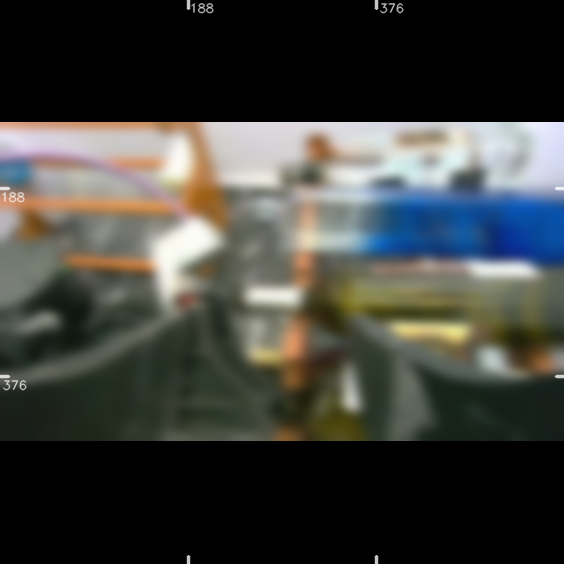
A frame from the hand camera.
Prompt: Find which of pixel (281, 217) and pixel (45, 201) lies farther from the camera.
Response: Pixel (45, 201)

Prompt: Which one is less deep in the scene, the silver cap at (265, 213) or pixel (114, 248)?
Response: The silver cap at (265, 213)

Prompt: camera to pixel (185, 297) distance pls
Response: Around 23.0 centimetres

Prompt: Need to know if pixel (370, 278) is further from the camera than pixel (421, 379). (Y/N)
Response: Y

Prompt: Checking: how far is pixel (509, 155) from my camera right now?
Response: Around 30.7 centimetres

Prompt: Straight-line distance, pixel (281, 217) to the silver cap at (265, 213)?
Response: Around 1.8 centimetres

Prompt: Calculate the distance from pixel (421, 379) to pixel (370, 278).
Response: Around 18.4 centimetres

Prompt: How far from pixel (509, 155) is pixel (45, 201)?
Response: Around 74.4 centimetres

